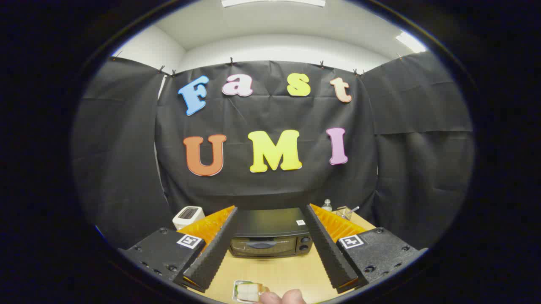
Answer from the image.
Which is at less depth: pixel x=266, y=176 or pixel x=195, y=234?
Pixel x=195, y=234

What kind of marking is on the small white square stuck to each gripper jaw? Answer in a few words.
a black-and-white fiducial-style pattern

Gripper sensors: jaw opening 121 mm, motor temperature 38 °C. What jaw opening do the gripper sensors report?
The reported jaw opening is 121 mm.

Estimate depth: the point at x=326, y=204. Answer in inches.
Around 25.8 inches

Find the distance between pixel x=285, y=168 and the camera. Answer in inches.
Around 36.6 inches

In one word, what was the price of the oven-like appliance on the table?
Unknown

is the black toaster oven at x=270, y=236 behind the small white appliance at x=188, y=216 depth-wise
No

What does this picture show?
A fisheye view past two gripper jaws shows a dark toaster oven on a light tabletop, with colorful letters spelling "Fast UMI" on a black curtain behind it.

